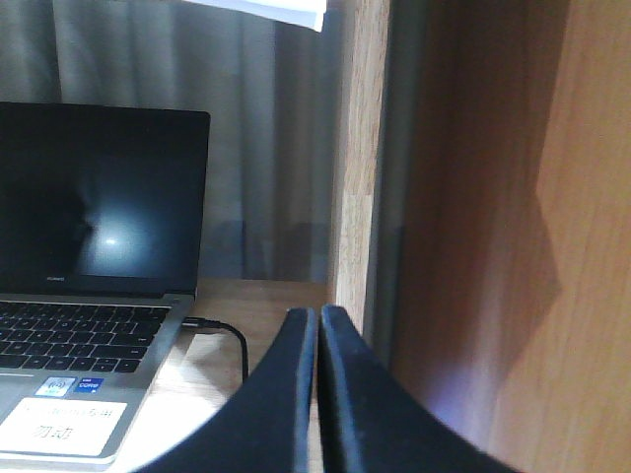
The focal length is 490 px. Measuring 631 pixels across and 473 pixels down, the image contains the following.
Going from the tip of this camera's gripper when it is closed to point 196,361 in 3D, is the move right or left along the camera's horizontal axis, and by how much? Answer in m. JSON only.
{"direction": "left", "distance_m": 0.110}

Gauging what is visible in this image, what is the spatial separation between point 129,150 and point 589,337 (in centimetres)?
47.8

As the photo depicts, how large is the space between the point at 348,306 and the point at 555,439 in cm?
18.1

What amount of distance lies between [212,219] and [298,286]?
0.560 ft

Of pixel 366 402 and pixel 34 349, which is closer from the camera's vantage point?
pixel 366 402

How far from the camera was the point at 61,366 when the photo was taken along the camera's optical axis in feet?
1.355

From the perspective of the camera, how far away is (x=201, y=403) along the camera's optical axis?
1.300ft

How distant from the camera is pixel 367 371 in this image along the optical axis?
0.087 metres

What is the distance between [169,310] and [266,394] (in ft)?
1.505

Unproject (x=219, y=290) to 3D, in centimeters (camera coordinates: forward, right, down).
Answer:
(59.2, -11.7, 8.3)

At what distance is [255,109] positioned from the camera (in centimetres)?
65.9

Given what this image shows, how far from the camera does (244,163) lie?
2.226 ft

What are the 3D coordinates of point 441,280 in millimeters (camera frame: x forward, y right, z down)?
(556, 142, 67)

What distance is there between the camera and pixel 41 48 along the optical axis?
0.621m

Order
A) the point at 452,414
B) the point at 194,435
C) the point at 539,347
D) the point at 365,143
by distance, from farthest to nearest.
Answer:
the point at 452,414 → the point at 539,347 → the point at 365,143 → the point at 194,435

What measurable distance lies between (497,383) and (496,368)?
0.014 m

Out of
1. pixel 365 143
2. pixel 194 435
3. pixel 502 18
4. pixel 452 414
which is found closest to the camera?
pixel 194 435

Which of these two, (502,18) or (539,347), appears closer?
(539,347)

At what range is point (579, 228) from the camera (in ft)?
1.044

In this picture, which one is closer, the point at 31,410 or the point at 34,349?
the point at 31,410

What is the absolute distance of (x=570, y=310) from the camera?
32.6cm

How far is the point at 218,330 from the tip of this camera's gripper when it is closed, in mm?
403

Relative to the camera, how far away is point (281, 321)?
528mm

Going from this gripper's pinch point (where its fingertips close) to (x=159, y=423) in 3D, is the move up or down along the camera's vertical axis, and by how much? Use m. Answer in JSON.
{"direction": "down", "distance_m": 0.123}

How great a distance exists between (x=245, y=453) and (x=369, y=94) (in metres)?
0.235

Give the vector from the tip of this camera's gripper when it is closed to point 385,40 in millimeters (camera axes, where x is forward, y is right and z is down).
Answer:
(140, 36, -126)

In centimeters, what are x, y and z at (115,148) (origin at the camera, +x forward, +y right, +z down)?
(55.2, -22.5, -8.3)
